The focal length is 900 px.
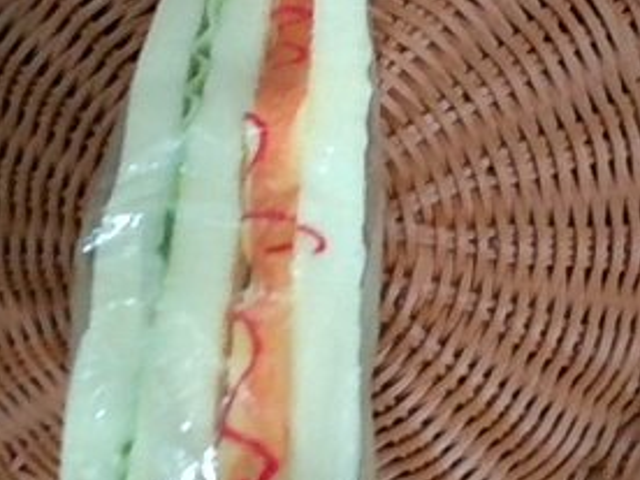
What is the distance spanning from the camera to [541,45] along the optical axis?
9.15 inches

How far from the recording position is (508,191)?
0.24m

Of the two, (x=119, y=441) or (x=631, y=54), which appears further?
(x=631, y=54)

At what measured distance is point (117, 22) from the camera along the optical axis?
0.775ft

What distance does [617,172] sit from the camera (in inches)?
9.32

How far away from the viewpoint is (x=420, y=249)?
24.3 cm

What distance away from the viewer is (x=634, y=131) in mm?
234

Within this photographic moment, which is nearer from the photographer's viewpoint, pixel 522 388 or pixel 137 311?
pixel 137 311

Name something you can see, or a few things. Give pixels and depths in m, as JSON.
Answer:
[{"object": "sandwich", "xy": [230, 284], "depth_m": 0.160}, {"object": "basket", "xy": [613, 144], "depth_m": 0.235}]

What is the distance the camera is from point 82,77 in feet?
0.78

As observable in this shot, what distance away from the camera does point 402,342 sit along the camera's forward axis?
24.6 centimetres

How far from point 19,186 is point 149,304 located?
10.3 cm

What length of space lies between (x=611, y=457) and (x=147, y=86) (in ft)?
0.52

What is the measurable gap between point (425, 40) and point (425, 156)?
30mm

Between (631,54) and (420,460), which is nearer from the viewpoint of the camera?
(631,54)

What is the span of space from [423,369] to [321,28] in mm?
101

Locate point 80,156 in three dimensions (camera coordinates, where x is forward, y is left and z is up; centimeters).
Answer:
(24.4, 6.6, 2.3)

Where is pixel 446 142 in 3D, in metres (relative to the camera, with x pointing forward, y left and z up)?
(0.240, -0.033, 0.026)
